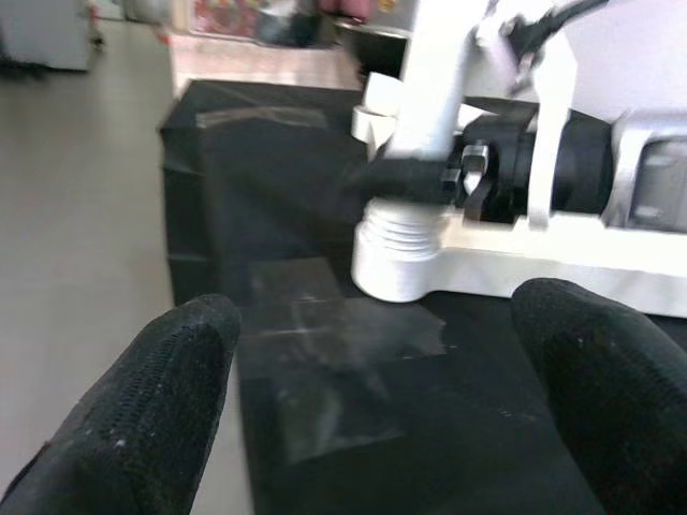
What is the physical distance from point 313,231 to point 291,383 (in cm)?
15.0

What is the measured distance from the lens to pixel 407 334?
0.266 m

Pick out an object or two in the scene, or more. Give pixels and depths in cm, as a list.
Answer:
- white leg [430, 140]: 22.1 cm

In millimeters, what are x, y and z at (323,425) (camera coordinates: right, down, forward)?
(-13, 80, 208)

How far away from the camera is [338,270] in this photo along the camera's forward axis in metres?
0.307

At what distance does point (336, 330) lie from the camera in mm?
261

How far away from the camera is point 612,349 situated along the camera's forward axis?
0.228 feet

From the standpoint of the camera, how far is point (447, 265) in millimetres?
284

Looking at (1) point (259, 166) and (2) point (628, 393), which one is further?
(1) point (259, 166)

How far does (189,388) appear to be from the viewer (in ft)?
0.234

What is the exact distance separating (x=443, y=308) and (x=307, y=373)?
0.107 meters

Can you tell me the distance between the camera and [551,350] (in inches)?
3.28

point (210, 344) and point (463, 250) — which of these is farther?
point (463, 250)

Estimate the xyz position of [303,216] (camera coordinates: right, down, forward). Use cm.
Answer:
(-3.9, -3.4, 36.5)

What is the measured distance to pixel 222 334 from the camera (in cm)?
8.7

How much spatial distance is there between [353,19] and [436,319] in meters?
1.116

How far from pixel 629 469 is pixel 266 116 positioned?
558mm

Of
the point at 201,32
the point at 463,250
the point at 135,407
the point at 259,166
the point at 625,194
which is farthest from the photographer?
the point at 201,32
